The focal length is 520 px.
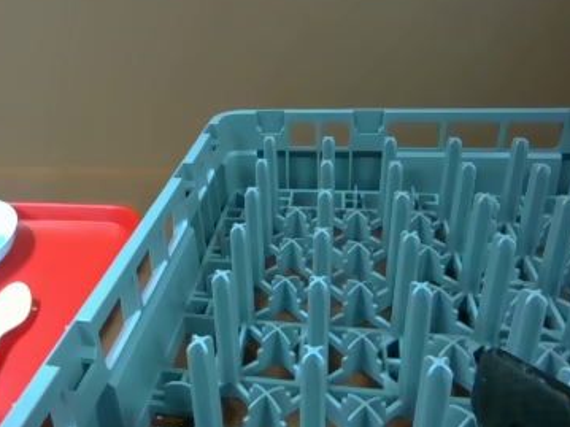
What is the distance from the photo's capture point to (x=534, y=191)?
437mm

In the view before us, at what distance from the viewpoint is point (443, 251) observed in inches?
17.57

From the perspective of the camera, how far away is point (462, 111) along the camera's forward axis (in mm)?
485

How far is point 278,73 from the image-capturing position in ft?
1.946

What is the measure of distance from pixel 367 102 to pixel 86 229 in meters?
0.344

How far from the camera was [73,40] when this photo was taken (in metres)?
0.583

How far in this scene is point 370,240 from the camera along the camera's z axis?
45.7 centimetres

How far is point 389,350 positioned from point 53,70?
0.510 meters

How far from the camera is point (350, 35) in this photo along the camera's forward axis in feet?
1.871

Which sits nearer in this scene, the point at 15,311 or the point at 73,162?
the point at 15,311

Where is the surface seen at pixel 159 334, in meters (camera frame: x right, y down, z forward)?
(-0.080, 0.076, 0.324)

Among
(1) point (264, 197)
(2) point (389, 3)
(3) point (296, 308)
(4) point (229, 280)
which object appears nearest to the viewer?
(4) point (229, 280)

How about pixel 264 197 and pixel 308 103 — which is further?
pixel 308 103

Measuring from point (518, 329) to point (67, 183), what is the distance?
506 millimetres

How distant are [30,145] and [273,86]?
334 millimetres

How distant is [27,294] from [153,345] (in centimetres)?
14.9

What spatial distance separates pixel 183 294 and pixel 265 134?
21.0 centimetres

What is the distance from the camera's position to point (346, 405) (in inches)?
11.93

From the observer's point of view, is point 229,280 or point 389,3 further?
point 389,3

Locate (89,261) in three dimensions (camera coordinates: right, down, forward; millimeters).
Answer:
(-178, 44, 454)

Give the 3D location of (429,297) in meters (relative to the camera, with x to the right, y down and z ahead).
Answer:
(0.090, 0.053, 0.339)

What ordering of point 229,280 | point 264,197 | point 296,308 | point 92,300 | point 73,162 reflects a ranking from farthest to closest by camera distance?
point 73,162 → point 264,197 → point 296,308 → point 229,280 → point 92,300

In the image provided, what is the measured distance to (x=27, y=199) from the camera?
57.3 cm
